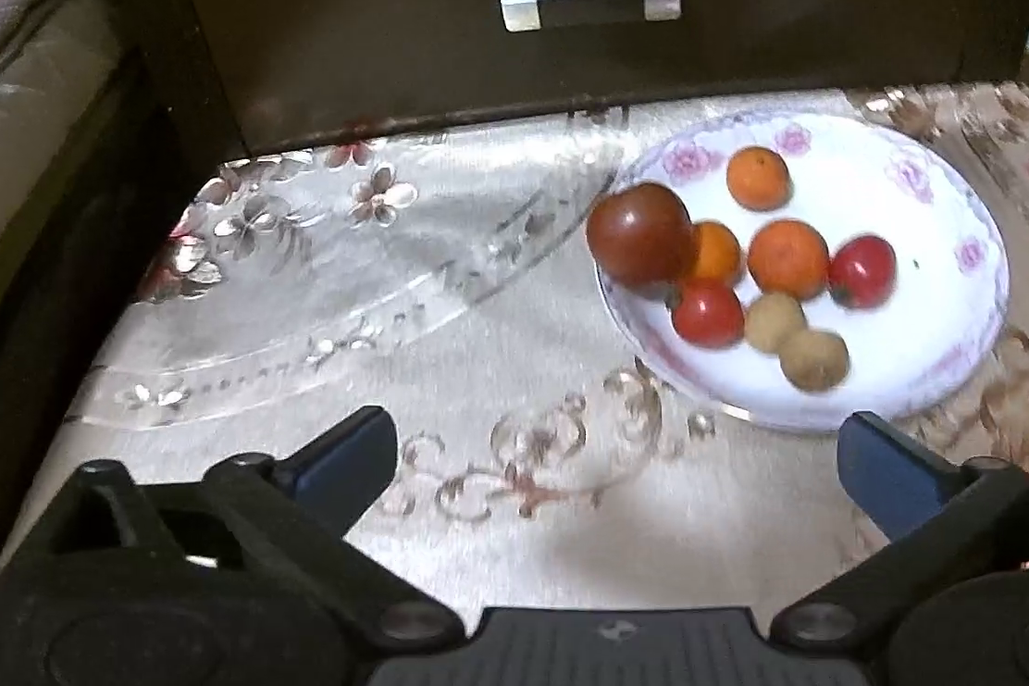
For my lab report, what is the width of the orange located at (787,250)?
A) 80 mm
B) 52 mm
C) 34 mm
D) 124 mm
C

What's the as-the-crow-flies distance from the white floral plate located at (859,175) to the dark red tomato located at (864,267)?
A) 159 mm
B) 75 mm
B

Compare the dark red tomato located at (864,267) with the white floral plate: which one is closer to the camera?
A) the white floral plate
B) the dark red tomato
B

